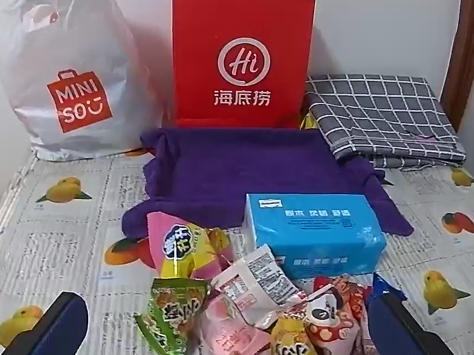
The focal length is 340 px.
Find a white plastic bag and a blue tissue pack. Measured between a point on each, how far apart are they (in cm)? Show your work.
White plastic bag: pixel (74, 77), depth ≈ 44.8 cm
Blue tissue pack: pixel (315, 235), depth ≈ 34.9 cm
Difference across the image ≈ 39.4 cm
Depth difference = 44.8 - 34.9 = 9.9 cm
Straight-line distance = √(difference across the image² + depth difference²) = √(39.4² + 9.9²) = 40.6 cm
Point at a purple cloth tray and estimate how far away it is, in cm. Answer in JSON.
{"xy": [202, 173], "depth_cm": 52.1}
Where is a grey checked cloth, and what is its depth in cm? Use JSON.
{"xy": [394, 121], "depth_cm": 61.6}
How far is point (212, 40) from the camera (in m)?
0.481
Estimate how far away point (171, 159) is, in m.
0.530
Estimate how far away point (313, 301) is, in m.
0.289
